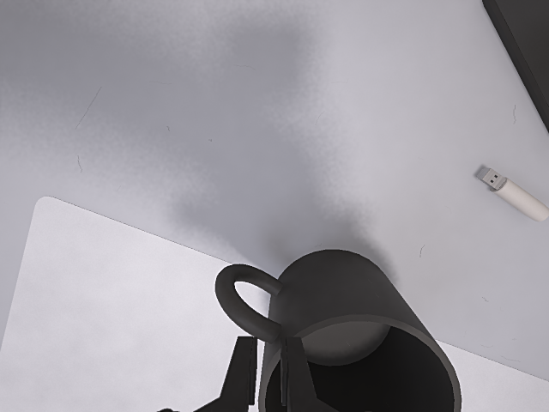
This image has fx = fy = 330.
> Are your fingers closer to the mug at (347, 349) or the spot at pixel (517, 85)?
That would be the mug at (347, 349).
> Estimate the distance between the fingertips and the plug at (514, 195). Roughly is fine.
Estimated at 17 centimetres.
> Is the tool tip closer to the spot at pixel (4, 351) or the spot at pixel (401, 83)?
Should be the spot at pixel (401, 83).
